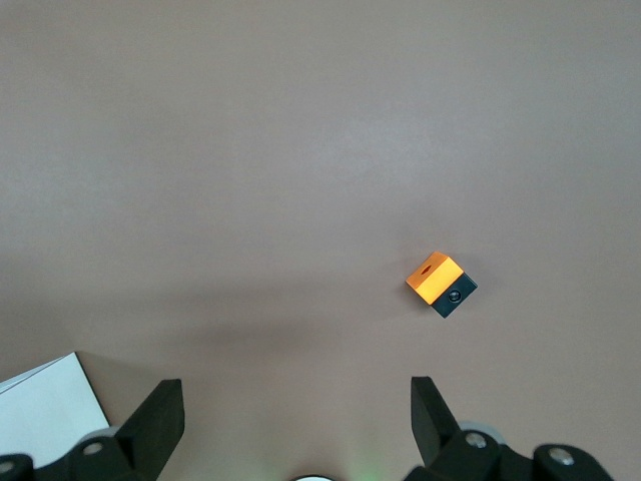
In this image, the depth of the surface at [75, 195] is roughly 64.9 cm.
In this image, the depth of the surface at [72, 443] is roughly 59.2 cm.
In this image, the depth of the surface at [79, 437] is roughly 60.8 cm.
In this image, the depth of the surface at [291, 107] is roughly 62.9 cm.
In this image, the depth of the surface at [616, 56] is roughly 61.4 cm.
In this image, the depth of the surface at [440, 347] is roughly 66.6 cm.
